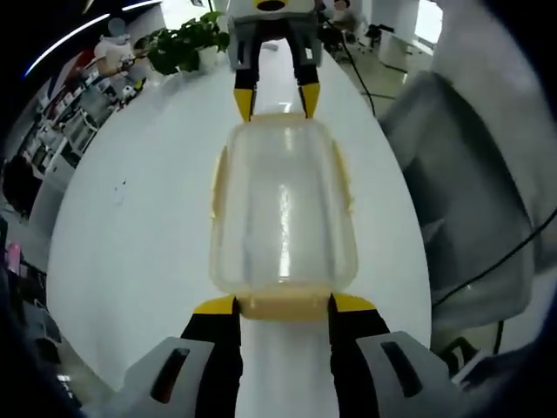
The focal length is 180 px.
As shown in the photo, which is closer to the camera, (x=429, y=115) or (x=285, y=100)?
(x=429, y=115)

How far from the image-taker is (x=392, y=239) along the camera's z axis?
0.23m

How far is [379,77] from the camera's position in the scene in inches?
80.79

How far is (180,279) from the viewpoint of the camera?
225mm

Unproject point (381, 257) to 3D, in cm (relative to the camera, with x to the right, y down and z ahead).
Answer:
(13.5, 6.6, 22.4)

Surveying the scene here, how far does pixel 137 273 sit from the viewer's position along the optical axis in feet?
0.75

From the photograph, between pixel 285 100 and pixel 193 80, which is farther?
pixel 193 80

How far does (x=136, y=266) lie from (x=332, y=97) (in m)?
0.56

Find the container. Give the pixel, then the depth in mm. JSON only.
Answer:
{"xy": [283, 205], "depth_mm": 210}

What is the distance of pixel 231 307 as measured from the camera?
0.289 feet

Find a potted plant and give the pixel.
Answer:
(184, 45)

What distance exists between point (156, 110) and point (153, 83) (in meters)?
0.43

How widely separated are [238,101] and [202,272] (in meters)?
0.22

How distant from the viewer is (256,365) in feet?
0.56

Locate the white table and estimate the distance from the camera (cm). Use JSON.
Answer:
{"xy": [130, 226], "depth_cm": 26.7}

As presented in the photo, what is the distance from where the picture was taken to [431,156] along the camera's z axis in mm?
256

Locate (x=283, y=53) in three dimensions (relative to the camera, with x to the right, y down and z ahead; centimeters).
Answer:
(-0.1, -68.1, 59.5)

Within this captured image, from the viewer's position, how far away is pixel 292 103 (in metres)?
0.38

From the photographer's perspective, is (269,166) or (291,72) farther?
(291,72)

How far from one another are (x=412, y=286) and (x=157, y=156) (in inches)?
21.61
